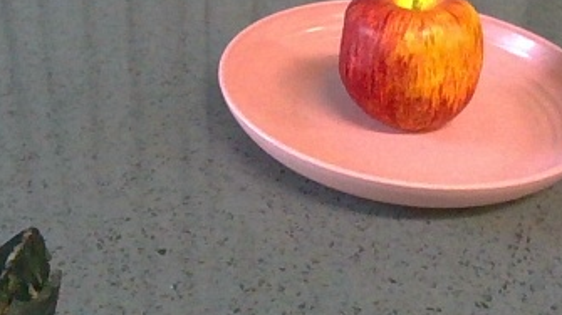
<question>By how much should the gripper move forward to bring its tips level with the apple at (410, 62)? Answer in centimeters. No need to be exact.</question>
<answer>18 centimeters.</answer>
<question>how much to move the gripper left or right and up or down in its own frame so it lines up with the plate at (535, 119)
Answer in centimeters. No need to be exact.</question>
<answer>Right 13 centimeters, down 11 centimeters.</answer>
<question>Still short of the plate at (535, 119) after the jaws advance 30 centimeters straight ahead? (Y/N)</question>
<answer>N.</answer>
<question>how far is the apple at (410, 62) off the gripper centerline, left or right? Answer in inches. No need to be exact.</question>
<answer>Right 2 inches.</answer>
